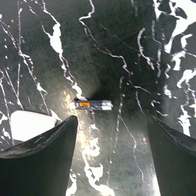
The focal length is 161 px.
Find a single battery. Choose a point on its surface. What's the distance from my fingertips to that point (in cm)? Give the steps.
Where the fingertips would meet: at (112, 120), depth ≈ 14.9 cm
Single battery: at (92, 104), depth ≈ 16.5 cm
Ahead = object depth − fingertip depth = 16.5 − 14.9 = 1.6 cm
Right of the fingertips ≈ -2.2 cm
Down from the fingertips ≈ -1.4 cm
Straight-line distance = √(ahead² + right² + down²) = √(1.6² + (-2.2)² + (-1.4)²) = 3.1 cm
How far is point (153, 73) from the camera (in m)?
0.163
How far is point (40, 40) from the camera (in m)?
0.159
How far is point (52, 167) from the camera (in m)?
0.090
